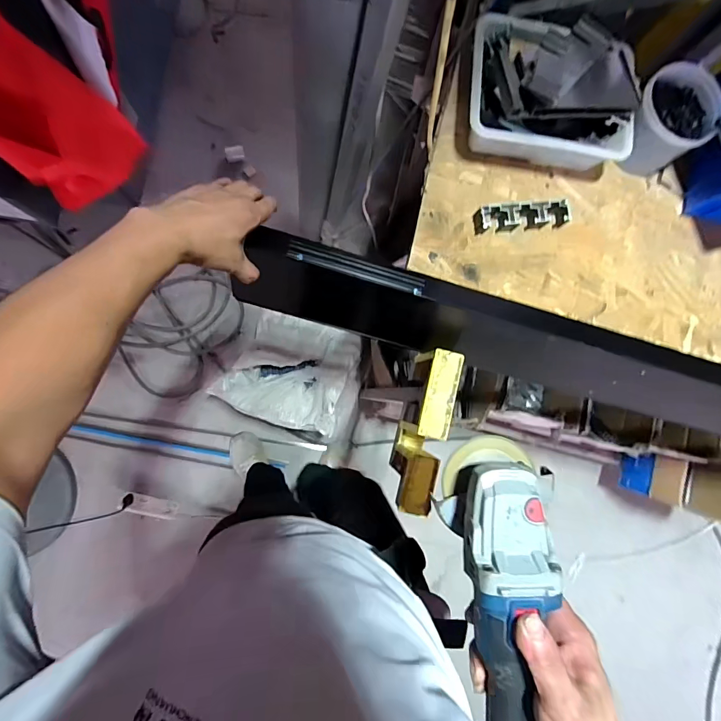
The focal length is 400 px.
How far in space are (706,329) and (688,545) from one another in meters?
1.428

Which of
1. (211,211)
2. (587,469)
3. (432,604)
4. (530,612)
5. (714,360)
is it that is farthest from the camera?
(587,469)

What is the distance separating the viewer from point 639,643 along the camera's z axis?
1551 millimetres

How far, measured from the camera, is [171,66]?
1.364 metres

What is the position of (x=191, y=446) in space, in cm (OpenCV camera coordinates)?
(-57.9, 29.3, 136.3)

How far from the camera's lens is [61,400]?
284mm

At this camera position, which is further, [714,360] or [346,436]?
[346,436]

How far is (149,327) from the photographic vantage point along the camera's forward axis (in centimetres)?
136.6

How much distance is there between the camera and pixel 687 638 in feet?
5.156

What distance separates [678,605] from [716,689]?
1.088 ft

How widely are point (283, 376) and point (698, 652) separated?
1.934 m

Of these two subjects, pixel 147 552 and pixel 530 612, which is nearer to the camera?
pixel 530 612

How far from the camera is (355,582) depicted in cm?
38.7

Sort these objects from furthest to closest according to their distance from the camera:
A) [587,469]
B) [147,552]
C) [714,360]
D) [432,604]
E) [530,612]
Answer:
[587,469]
[147,552]
[714,360]
[432,604]
[530,612]

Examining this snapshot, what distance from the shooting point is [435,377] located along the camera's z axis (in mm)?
575

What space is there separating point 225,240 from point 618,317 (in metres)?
0.565

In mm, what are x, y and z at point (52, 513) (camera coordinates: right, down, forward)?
(-978, 486, 1265)

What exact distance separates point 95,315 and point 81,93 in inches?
32.57

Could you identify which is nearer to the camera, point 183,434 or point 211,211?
point 211,211

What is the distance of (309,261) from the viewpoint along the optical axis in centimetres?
51.0

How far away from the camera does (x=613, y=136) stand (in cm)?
57.9

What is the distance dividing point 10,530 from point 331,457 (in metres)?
1.204

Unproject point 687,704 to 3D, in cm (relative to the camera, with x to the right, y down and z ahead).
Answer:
(126.0, 132.6, 153.9)
